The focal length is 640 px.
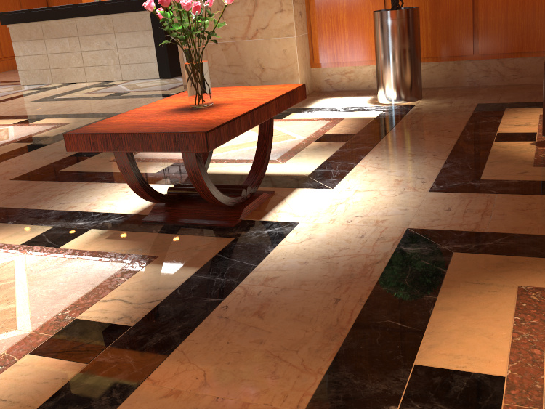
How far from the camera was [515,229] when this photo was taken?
2.68 meters

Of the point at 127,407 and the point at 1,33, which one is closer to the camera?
the point at 127,407

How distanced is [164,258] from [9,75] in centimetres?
1100

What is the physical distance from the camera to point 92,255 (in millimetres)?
2876

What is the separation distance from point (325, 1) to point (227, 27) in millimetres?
1011

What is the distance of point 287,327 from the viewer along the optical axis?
2099 millimetres

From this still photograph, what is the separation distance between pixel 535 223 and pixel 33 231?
2391 mm

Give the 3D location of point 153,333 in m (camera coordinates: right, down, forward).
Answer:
(-0.39, 0.43, 2.15)

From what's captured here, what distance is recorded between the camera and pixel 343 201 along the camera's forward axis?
10.6 feet

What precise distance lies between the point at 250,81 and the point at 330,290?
449 centimetres

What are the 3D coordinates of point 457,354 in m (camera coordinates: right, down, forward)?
(0.53, 0.43, 1.85)

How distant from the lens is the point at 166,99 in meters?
3.49

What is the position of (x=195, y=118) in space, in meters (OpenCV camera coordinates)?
(-0.34, -0.39, 2.87)

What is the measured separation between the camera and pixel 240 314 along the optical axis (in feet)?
7.27

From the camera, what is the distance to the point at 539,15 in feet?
18.3

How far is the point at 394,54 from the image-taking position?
5.43 meters

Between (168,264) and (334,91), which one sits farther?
(334,91)

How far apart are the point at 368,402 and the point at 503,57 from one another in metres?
4.89

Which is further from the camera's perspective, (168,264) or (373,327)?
(168,264)

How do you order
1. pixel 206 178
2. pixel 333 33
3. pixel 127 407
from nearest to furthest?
pixel 127 407
pixel 206 178
pixel 333 33

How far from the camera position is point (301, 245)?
2.75 m

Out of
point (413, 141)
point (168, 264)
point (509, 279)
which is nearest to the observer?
point (509, 279)

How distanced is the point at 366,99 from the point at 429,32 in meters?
0.87
